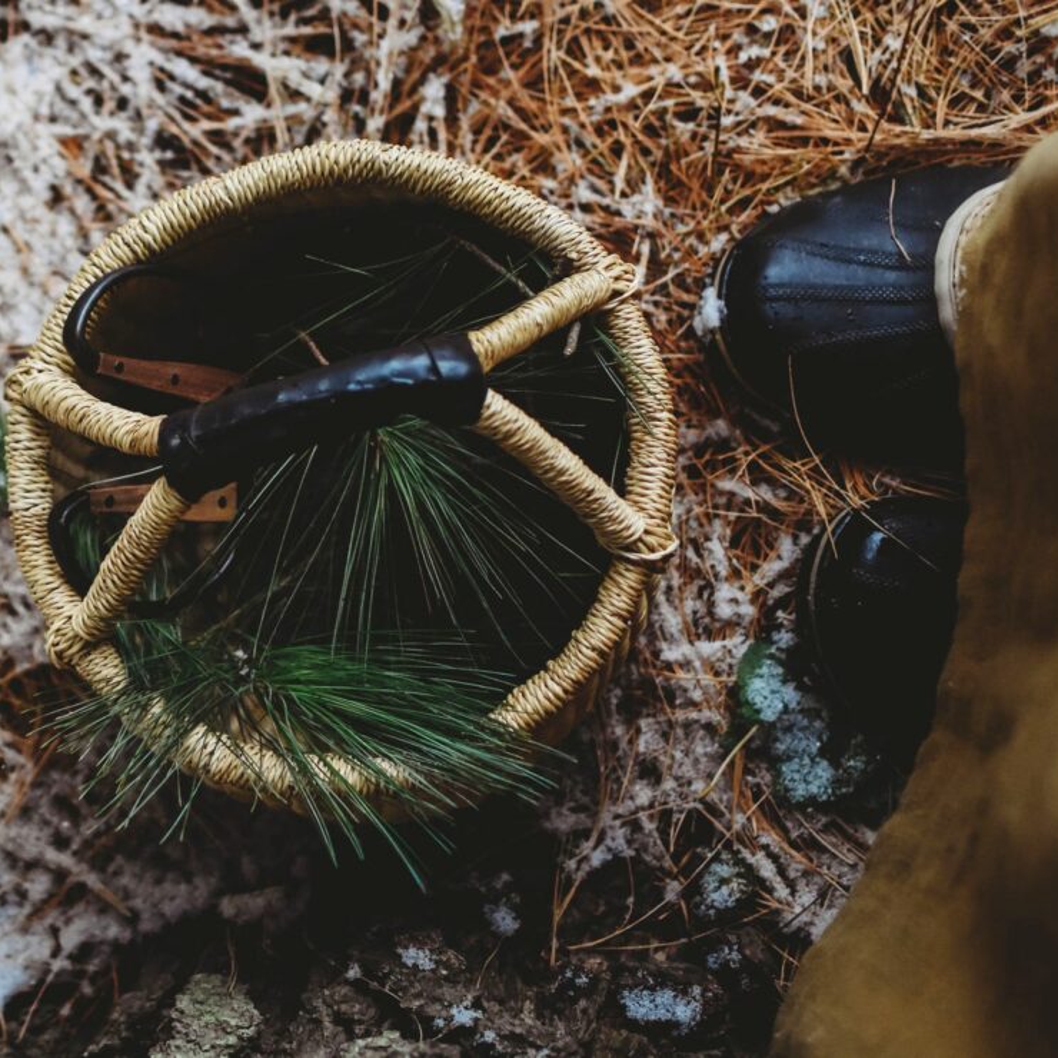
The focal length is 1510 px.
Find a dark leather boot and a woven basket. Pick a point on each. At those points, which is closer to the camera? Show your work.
Dark leather boot: at (849, 316), depth ≈ 72.1 cm
Woven basket: at (496, 422), depth ≈ 60.8 cm
Comparison: 60.8 < 72.1
Answer: woven basket
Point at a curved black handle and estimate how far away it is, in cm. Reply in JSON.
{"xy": [320, 409], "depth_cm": 55.7}
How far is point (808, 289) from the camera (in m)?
0.723
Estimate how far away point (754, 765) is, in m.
0.746
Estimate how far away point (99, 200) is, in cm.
79.1
